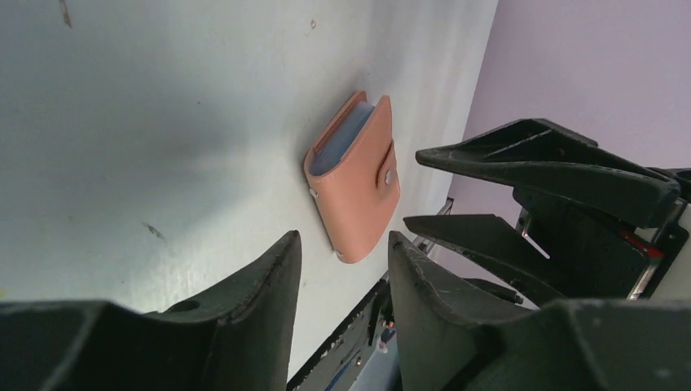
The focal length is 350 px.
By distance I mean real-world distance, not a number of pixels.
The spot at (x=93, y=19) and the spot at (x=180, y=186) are 5.7 centimetres apart.
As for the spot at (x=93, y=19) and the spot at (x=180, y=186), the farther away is the spot at (x=180, y=186).
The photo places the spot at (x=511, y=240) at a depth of 23.2 centimetres.
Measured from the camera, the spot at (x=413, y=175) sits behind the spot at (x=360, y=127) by 21.2 centimetres.
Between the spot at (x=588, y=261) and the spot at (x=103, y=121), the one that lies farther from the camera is the spot at (x=588, y=261).
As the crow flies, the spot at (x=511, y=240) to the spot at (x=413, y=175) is 19.6 centimetres.
